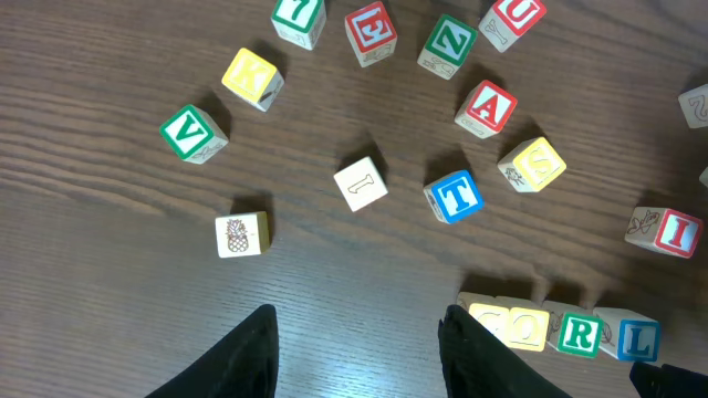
Camera's-eye view: which sideways move, right or left, would risk hitting the yellow-faced cube @ column 532, row 166? Return JSON.
=> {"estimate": "right"}
If paint floods the photo upward from the bottom, does the red-lettered cube @ column 490, row 103 stay clear of it longer than the blue-lettered cube @ column 454, row 195? Return JSON.
=> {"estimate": "yes"}
Splitting the image down the middle, would the right piece hold more or less of the yellow-faced cube @ column 532, row 166 than the left piece? Return JSON.
=> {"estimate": "more"}
